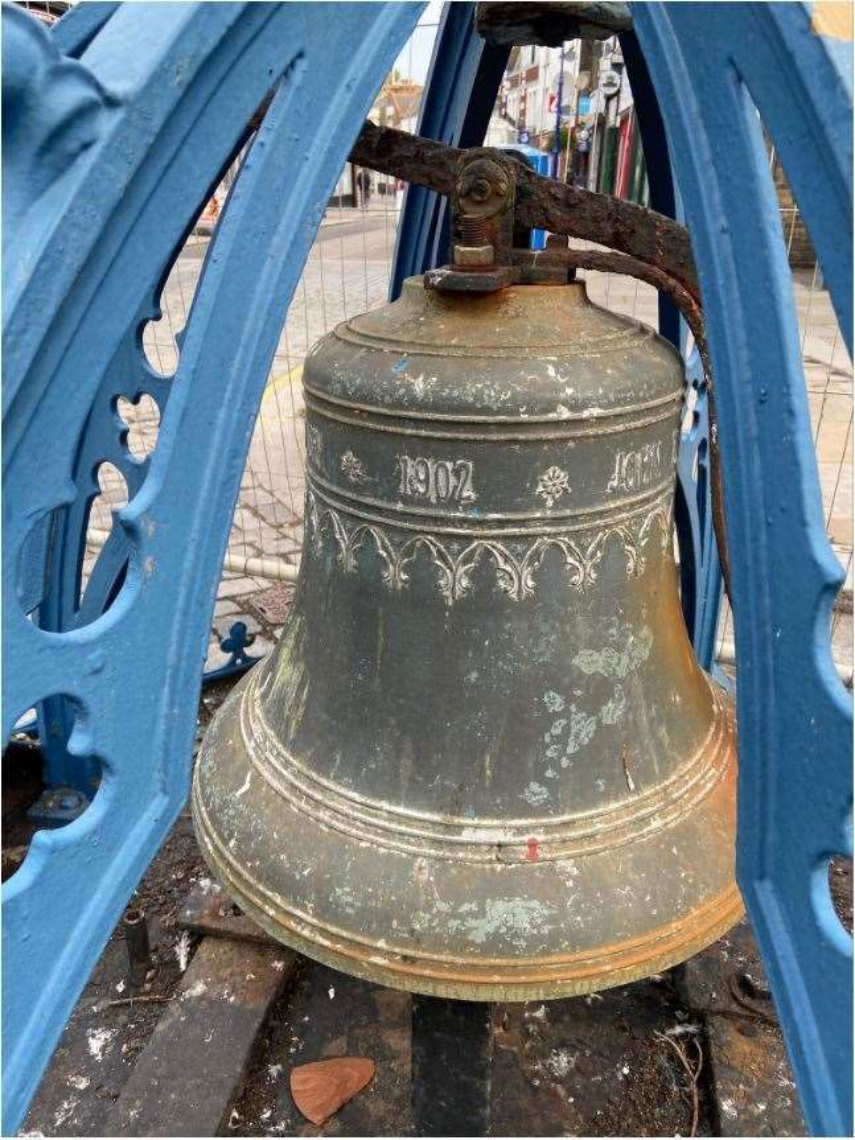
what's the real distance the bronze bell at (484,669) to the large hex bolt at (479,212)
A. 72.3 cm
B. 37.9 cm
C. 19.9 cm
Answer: B
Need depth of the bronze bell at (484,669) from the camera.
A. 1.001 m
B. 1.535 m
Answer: A
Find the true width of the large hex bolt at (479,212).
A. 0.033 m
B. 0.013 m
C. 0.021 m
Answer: A
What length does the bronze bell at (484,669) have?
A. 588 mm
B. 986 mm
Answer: A
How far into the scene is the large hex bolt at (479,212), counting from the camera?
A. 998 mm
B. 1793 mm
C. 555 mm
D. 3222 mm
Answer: A
